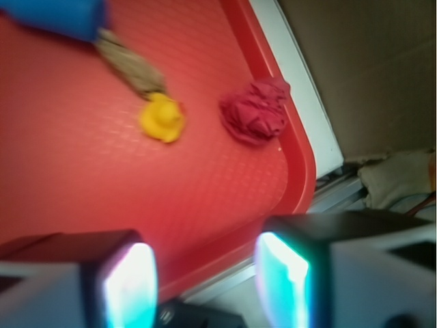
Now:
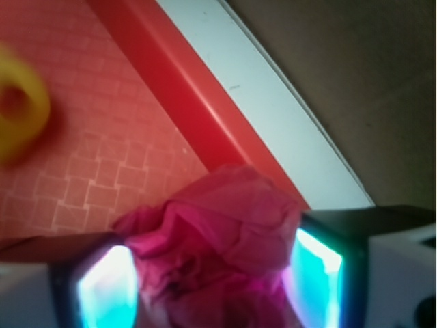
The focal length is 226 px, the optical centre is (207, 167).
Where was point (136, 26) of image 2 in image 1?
[244, 25]
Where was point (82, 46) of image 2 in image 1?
[216, 26]
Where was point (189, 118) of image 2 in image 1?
[257, 70]
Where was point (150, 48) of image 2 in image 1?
[248, 36]
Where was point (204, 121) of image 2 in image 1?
[264, 72]
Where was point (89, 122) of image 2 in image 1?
[215, 62]
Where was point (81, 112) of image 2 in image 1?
[213, 57]
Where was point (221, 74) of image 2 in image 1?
[273, 53]
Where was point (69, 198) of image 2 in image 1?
[205, 91]
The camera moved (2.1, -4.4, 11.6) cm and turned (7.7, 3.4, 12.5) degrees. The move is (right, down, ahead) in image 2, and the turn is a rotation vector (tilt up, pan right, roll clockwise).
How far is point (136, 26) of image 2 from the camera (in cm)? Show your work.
Match in image 1: (244, 25)
Lens distortion: too large to triangulate
Depth ≈ 7.7 cm
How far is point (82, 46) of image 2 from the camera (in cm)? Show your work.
Match in image 1: (216, 26)
Lens distortion: too large to triangulate
Depth ≈ 8.3 cm
